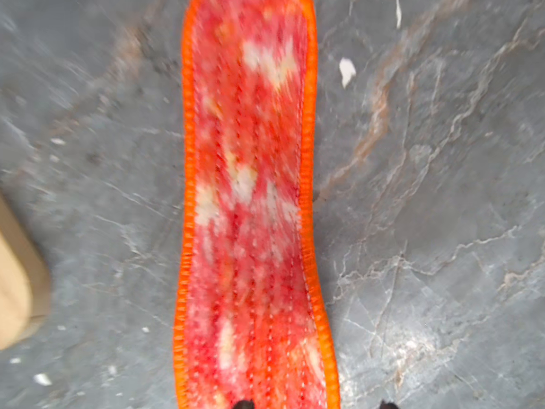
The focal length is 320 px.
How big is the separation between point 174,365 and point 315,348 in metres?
0.062

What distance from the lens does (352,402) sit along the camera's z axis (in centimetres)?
14.3

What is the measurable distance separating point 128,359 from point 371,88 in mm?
163

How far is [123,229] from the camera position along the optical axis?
0.518 ft

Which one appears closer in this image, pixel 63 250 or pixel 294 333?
pixel 294 333

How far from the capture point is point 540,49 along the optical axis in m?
0.136

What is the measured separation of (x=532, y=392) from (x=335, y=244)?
121 millimetres

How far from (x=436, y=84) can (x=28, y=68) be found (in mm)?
182

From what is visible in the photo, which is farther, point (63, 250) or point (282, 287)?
point (63, 250)

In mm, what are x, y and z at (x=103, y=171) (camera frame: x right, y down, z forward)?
(-74, -13, 159)

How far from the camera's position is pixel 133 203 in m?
0.157

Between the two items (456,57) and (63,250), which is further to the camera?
(63,250)

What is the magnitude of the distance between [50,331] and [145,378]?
0.158 feet

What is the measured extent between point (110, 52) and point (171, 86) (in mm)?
29

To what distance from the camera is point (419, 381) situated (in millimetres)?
139

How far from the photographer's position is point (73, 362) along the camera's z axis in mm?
159

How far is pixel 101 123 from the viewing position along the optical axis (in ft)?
0.524

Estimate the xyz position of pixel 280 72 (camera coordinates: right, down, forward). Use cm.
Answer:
(0.5, -5.2, 14.1)

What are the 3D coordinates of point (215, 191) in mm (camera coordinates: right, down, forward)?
(-23, -5, 143)

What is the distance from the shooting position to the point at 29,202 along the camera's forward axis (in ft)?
0.533

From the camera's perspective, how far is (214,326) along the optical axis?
0.143 metres
